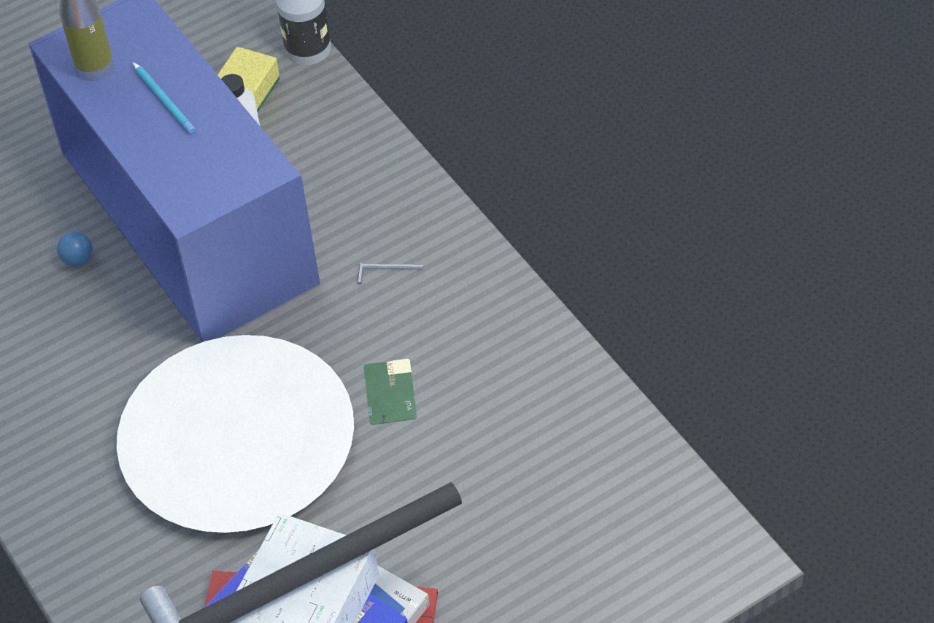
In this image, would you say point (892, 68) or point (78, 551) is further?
point (892, 68)

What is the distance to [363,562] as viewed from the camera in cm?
215.3

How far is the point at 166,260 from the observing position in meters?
2.59

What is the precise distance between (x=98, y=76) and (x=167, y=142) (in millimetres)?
137

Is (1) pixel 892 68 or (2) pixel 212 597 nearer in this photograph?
(2) pixel 212 597

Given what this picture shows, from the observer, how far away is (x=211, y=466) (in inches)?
94.70

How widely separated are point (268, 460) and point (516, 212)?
1411 millimetres

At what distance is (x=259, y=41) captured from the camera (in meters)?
2.82

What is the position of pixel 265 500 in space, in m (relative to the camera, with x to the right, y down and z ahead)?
(-0.223, 0.209, 2.367)

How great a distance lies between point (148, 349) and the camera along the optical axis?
99.07 inches

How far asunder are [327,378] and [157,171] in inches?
12.02

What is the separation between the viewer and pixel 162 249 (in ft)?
8.53

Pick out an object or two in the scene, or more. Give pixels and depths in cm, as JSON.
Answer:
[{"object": "ball", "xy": [74, 249], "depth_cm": 256.7}, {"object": "hex key", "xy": [384, 266], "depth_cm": 256.8}]

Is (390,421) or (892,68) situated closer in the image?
(390,421)

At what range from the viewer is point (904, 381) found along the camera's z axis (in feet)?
11.41

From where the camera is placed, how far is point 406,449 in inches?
94.91

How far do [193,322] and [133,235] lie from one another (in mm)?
160

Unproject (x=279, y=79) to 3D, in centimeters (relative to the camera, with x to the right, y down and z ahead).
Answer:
(-24.3, -30.2, 277.3)
